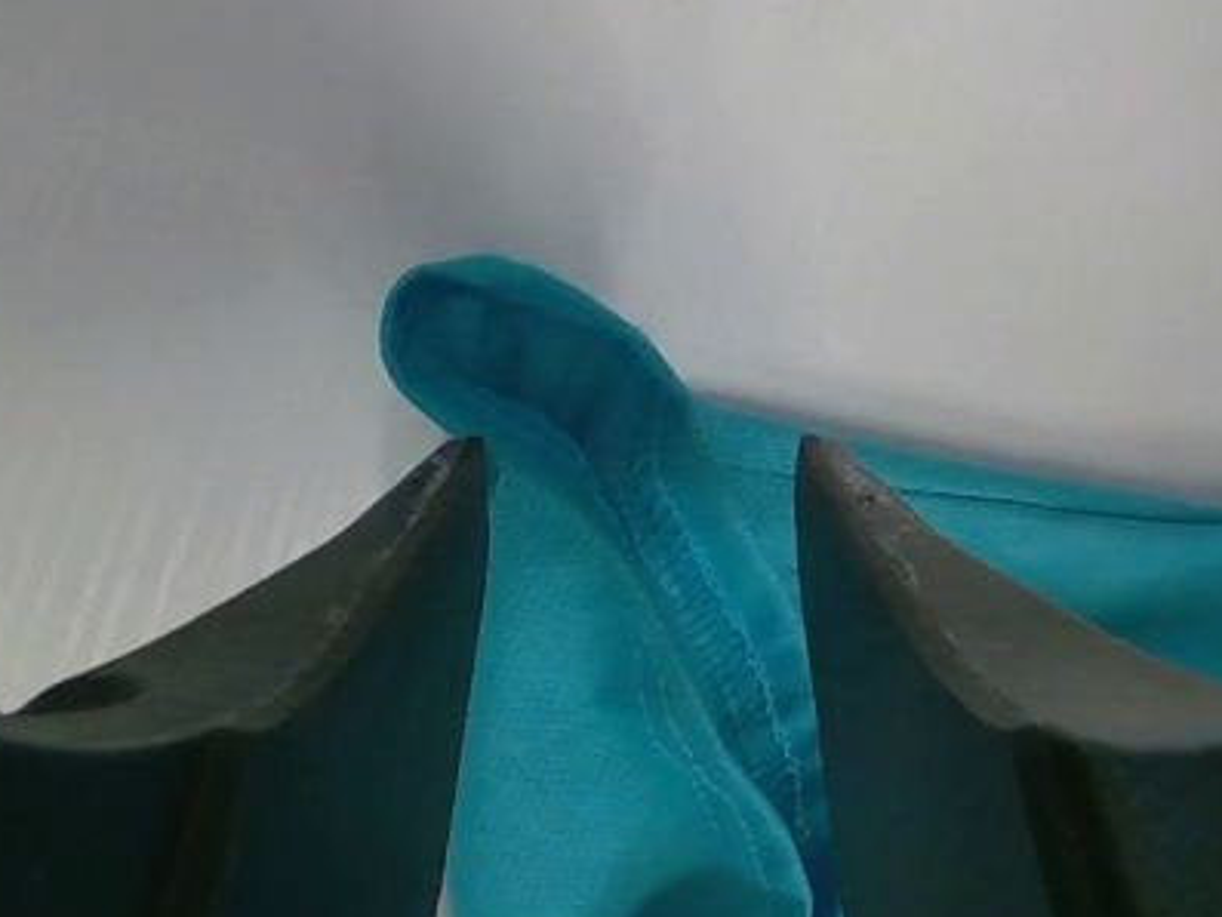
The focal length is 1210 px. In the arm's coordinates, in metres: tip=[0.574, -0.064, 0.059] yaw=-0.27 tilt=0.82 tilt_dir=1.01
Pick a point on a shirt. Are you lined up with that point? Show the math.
Shirt: at (675, 623)
Where the gripper would land if lowered vertically: (592, 431)
Error right in the image ≈ 0.012 m
Error up in the image ≈ -0.030 m
Image right, in the arm's axes = (cos(yaw), sin(yaw)) = (cos(-0.27), sin(-0.27)) = (0.964, -0.267)
Image up, in the arm's axes = (-sin(yaw), cos(yaw)) = (0.267, 0.964)
Move = error right · image right + error up · image up = 0.012 · (0.964, -0.267) + (-0.030) · (0.267, 0.964) = (0.004, -0.032) m
Goal = tip + move = (0.574, -0.064) + (0.004, -0.032) = (0.578, -0.096) m
Length of the move = √(0.004² + (-0.032)²) = 0.032 m
Lined up (within 0.02 m)? 0.032 ≥ 0.02, so no
